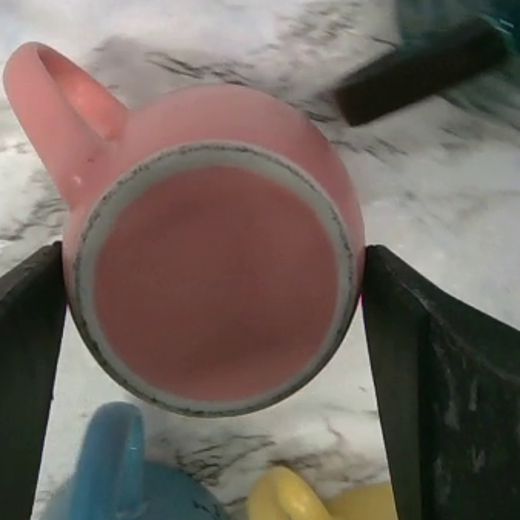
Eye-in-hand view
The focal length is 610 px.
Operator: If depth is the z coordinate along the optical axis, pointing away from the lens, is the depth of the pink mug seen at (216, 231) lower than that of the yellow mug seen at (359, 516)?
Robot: yes
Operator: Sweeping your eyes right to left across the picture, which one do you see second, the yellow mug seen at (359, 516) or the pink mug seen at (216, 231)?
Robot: the pink mug
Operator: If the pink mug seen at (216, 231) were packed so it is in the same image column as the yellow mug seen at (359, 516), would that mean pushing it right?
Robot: yes
